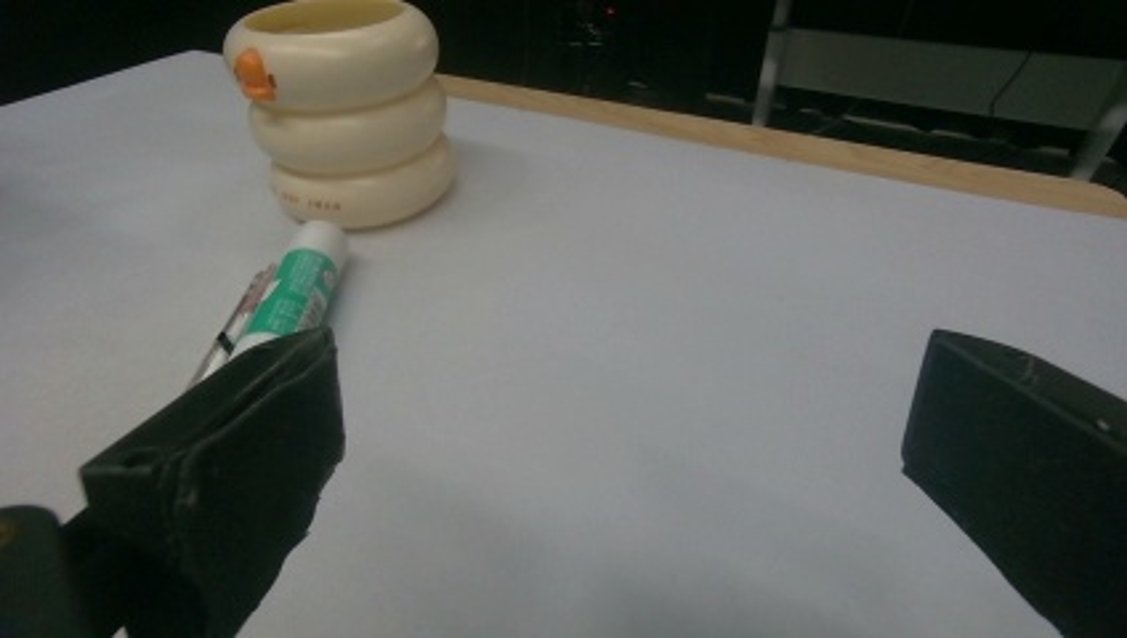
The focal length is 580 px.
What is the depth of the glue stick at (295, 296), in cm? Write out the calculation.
Real size ~ 2.4 cm
Edges: (271, 283), (323, 311)
Apparent size = sqrt((323 - 271)**2 + (311 - 283)**2) = 59 px
Depth = focal length * real size / apparent size = 580 * 2.4 / 59 = 23.6 cm
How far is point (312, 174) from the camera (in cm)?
29.0
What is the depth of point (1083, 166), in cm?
131.2
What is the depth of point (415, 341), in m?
0.25
